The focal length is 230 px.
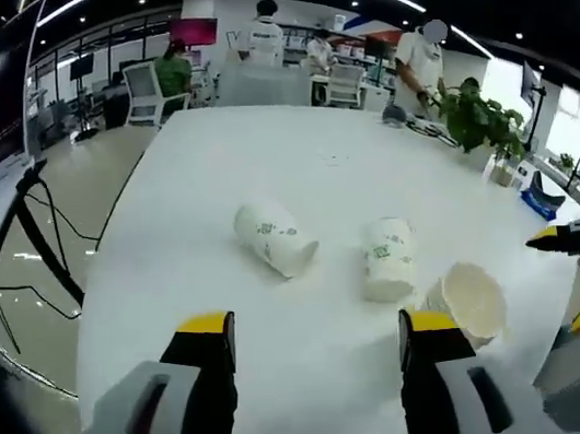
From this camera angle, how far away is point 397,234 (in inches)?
9.69

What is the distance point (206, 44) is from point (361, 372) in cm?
297.8

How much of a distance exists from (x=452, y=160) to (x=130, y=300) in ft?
3.095

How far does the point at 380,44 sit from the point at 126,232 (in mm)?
4105

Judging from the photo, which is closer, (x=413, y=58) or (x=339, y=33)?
(x=413, y=58)

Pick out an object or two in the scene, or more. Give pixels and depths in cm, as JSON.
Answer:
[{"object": "potted plant", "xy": [483, 118], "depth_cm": 50.1}, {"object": "white table", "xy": [321, 151], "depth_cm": 57.1}]

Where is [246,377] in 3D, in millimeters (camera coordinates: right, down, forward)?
(-45, 150, 176)

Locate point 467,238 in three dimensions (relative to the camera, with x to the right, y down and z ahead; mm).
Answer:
(330, 47, 339)

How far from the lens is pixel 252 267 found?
28.1 centimetres

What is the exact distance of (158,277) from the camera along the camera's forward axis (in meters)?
0.251

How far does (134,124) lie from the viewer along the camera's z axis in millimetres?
1502

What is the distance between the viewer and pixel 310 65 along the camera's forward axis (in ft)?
10.694

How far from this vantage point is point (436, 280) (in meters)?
0.270

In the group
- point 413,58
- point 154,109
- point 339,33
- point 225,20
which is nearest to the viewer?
point 413,58

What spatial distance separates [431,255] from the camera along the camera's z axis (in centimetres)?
30.7

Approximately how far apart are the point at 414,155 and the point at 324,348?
0.644 meters

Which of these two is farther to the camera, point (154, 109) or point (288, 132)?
point (154, 109)

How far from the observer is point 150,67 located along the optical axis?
1.168 meters
